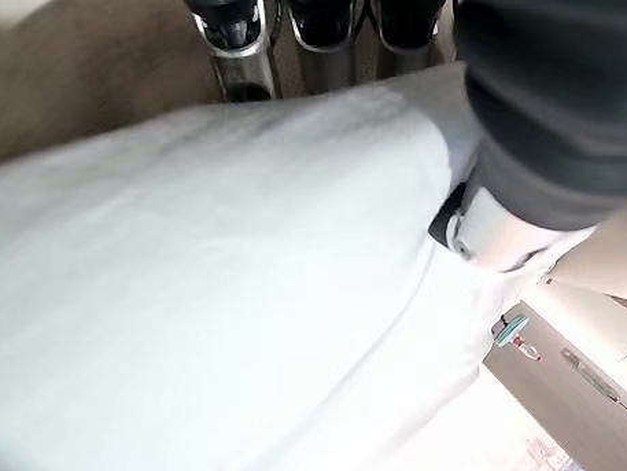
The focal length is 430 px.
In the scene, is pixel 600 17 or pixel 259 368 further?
pixel 259 368

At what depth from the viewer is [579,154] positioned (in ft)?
0.255

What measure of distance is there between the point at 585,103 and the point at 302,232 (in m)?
0.071

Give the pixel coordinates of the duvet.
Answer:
[163, 332]

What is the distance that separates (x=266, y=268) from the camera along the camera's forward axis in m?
0.114

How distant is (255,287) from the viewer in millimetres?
114

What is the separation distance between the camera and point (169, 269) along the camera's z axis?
122 millimetres

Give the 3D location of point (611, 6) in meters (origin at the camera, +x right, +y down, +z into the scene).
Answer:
(0.036, -0.027, 0.050)

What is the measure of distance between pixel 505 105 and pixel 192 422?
0.104 meters

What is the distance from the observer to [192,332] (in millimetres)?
109

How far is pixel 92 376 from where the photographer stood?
0.105 meters

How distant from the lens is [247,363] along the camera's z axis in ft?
0.372

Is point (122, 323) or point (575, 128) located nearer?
point (575, 128)

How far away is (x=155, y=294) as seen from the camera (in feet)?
0.393

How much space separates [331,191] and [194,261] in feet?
0.134

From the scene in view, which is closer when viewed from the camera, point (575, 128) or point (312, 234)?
point (575, 128)

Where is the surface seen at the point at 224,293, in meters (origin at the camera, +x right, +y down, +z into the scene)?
(-0.023, 0.015, 0.112)
